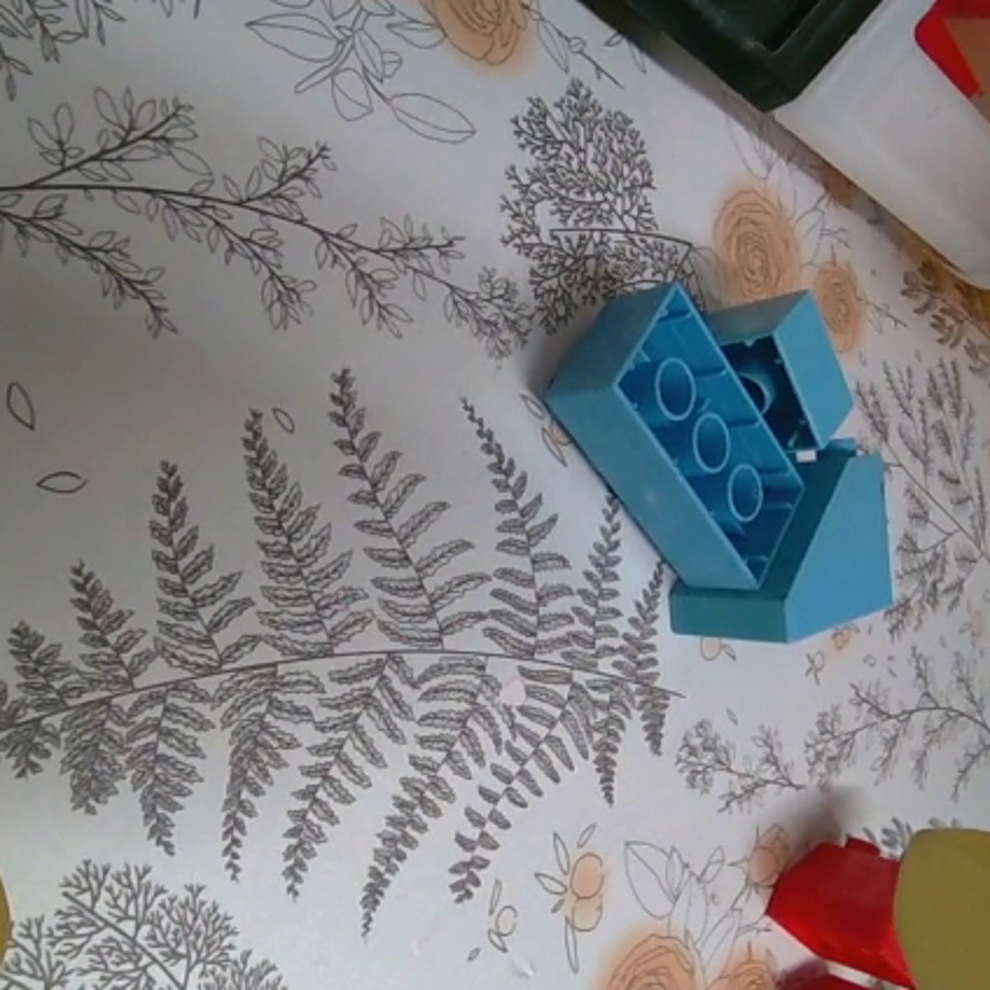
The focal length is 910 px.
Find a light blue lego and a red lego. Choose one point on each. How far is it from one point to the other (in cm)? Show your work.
Light blue lego: at (703, 419), depth ≈ 19.4 cm
Red lego: at (834, 897), depth ≈ 23.8 cm
Offset in the image plane ≈ 12.9 cm
Depth offset = 23.8 - 19.4 = 4.4 cm
Distance = √(offset in the image plane² + depth offset²) = √(12.9² + 4.4²) = 13.6 cm
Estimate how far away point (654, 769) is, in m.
0.217
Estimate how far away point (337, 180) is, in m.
0.165
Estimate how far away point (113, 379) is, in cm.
14.0
